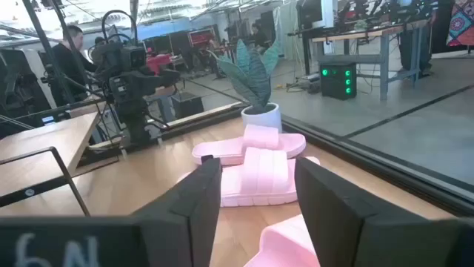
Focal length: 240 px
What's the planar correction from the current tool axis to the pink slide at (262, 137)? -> The in-plane displacement from the gripper axis to the pink slide at (262, 137) amounts to 4.1 centimetres to the right and 12.5 centimetres down.
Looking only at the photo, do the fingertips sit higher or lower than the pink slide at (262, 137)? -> In the photo, the fingertips appear lower than the pink slide at (262, 137).
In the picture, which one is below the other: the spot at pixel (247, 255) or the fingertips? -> The spot at pixel (247, 255) appears below the fingertips in the picture.
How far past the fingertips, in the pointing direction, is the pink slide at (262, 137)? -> Moving straight along its axis, the tool tip reaches the level of the pink slide at (262, 137) after 35.6 centimetres.
